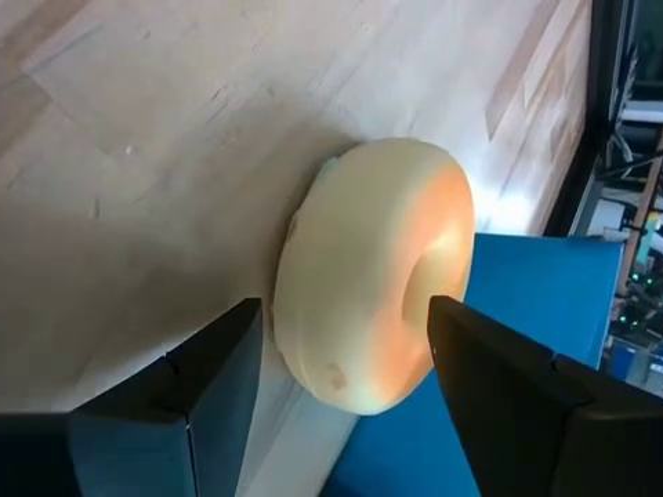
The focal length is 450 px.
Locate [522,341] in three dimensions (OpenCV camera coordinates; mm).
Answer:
(34, 17, 82)

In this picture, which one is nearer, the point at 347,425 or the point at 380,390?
the point at 380,390

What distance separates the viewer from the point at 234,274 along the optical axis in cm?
9.6

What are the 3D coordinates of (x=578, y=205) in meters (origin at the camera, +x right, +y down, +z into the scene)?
(0.226, -0.040, 0.420)

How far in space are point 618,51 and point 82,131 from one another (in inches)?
17.25

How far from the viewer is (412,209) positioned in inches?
4.23

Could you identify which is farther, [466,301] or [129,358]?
[466,301]

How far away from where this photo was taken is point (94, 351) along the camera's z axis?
7.4cm

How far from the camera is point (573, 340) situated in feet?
0.528

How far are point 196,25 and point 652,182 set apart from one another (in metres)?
3.262

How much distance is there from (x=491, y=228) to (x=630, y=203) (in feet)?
9.855

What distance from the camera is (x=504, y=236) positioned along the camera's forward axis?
0.644ft

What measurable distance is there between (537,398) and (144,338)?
0.220 ft

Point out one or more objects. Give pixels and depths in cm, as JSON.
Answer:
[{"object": "blue tray", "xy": [551, 293], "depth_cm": 17.4}]

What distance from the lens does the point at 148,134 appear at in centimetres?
7.1

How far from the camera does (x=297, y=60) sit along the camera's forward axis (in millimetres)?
95

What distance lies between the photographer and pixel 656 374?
2.636 metres

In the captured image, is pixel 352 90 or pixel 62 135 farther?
pixel 352 90
